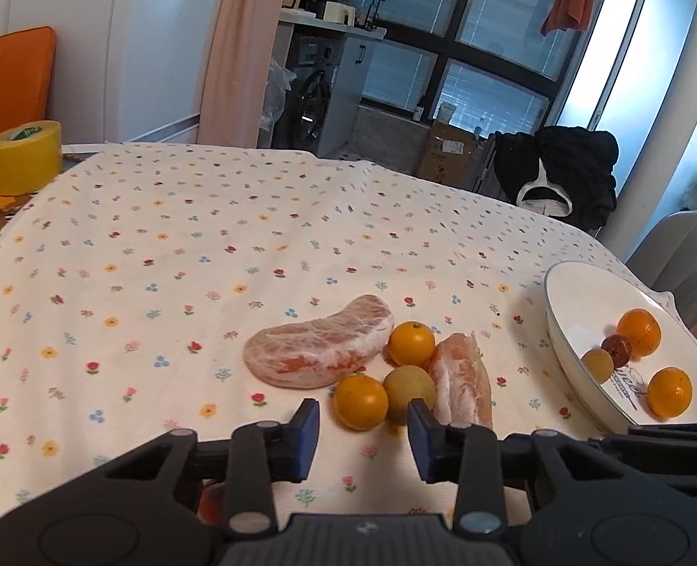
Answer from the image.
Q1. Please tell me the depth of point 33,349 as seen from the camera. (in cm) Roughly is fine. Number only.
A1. 15

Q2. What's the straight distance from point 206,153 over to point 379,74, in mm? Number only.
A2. 2512

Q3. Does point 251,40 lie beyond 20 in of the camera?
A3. Yes

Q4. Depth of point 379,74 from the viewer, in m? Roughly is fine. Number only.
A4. 2.49

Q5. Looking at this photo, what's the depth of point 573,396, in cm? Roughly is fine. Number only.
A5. 22

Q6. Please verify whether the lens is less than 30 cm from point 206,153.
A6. No

